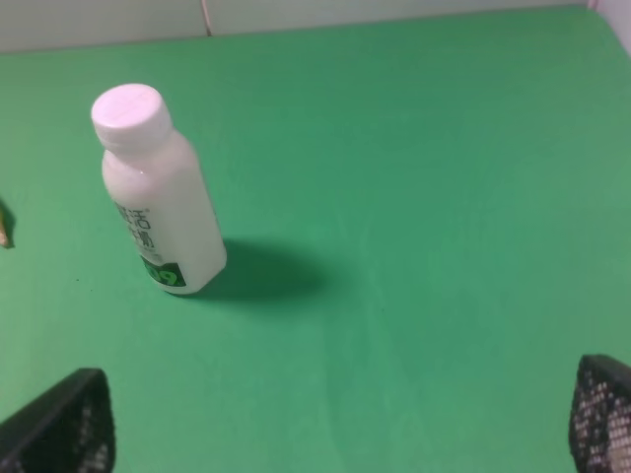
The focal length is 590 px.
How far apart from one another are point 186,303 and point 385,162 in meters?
0.201

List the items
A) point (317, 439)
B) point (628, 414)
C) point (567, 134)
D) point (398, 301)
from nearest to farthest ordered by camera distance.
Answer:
point (628, 414)
point (317, 439)
point (398, 301)
point (567, 134)

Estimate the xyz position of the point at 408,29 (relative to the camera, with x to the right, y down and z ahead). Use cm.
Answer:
(10.0, -22.0, 62.3)

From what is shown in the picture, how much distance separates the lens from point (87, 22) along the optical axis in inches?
25.26

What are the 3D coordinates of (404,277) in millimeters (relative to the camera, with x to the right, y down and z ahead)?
(65, 27, 420)

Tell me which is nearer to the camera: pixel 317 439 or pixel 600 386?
pixel 600 386

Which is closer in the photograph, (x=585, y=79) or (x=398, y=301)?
(x=398, y=301)

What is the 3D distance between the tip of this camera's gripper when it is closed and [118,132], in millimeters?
236

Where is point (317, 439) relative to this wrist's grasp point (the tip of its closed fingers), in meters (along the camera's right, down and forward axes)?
(-0.002, 0.086, 0.231)

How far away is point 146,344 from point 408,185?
0.233 metres

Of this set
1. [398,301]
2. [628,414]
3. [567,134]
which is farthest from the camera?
[567,134]

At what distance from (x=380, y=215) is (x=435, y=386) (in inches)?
5.75

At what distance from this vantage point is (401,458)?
0.340m

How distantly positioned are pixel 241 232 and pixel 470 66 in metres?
0.284

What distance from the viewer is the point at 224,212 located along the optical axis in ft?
1.561

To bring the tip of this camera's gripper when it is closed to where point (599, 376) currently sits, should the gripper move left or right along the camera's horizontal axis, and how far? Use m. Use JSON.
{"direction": "right", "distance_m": 0.047}

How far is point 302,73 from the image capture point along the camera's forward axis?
0.590 meters

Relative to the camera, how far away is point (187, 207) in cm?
36.2

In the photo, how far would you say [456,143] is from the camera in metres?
0.504

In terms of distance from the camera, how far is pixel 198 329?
40.7cm

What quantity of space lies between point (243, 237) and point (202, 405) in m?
0.136

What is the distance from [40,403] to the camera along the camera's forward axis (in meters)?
0.095

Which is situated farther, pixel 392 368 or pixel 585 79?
pixel 585 79

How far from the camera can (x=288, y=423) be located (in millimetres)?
359

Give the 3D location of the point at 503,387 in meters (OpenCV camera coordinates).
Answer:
(0.115, 0.089, 0.362)

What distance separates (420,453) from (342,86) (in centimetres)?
35.5

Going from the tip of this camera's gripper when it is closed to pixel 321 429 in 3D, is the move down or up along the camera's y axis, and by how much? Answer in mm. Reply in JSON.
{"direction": "down", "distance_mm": 82}
